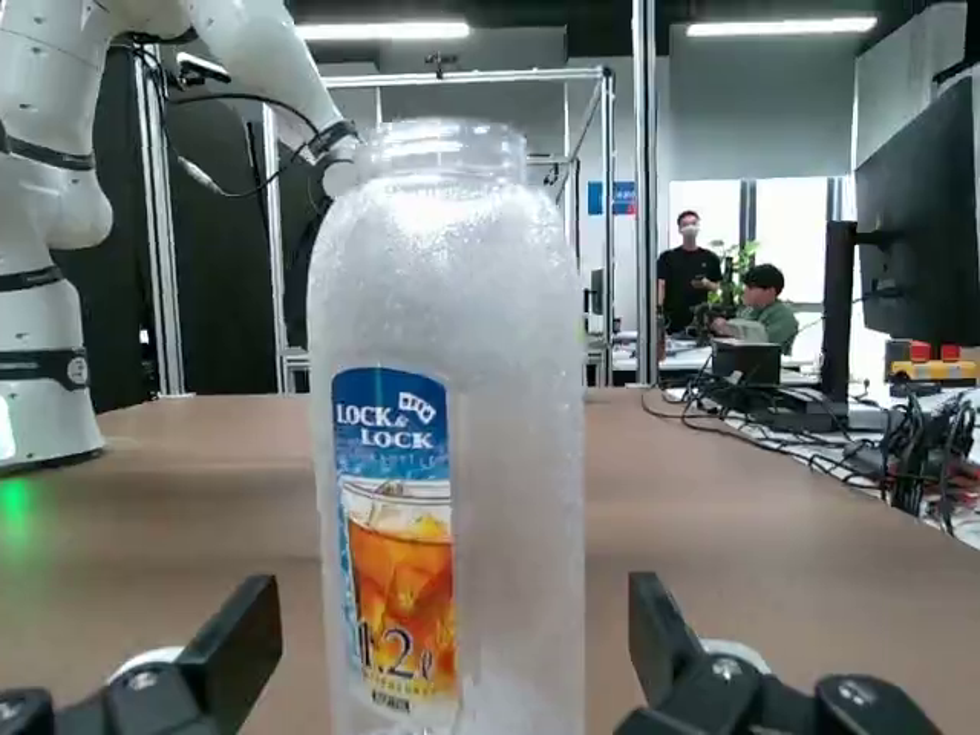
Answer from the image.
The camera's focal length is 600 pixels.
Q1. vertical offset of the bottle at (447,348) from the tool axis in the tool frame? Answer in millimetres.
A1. Go 59 mm up.

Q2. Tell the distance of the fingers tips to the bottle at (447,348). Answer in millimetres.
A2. Around 61 mm to the bottle at (447,348).

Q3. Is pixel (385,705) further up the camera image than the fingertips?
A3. No.

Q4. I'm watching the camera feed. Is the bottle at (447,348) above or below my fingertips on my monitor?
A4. The bottle at (447,348) appears above the fingertips in the picture.

